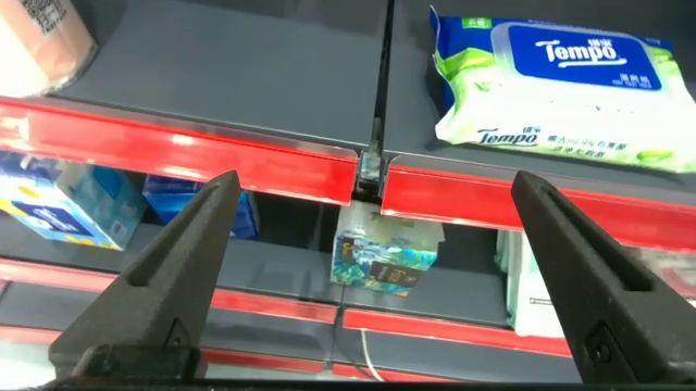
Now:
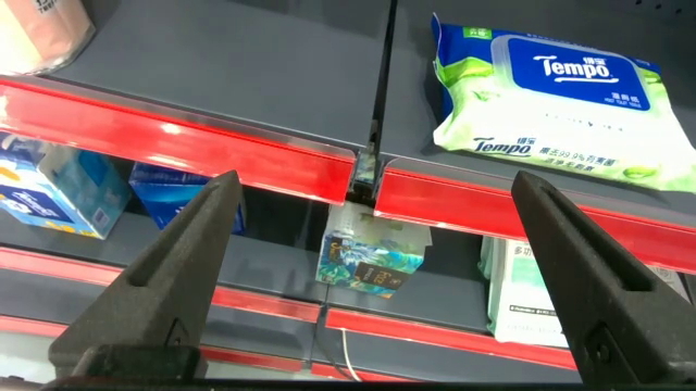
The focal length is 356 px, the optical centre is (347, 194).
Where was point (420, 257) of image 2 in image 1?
[433, 254]
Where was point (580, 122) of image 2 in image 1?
[587, 106]
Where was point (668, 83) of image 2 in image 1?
[680, 59]
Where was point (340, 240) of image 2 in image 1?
[352, 240]
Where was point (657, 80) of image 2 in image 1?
[668, 58]
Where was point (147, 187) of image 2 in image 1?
[160, 197]
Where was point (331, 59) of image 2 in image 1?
[330, 59]
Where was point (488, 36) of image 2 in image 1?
[488, 25]
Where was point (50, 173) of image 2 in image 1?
[67, 189]
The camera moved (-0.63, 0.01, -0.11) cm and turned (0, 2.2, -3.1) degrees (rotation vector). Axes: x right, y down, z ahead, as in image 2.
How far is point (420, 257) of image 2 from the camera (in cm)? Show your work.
Same point in image 1: (433, 254)
Lens distortion: small
Corrected for the turn = (433, 254) rotated by (0, -2.2, 3.1) degrees = (415, 258)
Parallax in x = 415 - 420 = -5 px, too small to triangulate
Estimated depth ≈ 47.0 cm
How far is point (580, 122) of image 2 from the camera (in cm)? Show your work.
Same point in image 1: (587, 106)
Lens distortion: small
Corrected for the turn = (587, 106) rotated by (0, -2.2, 3.1) degrees = (572, 121)
Parallax in x = 572 - 580 = -8 px, too small to triangulate
Estimated depth ≈ 24.5 cm
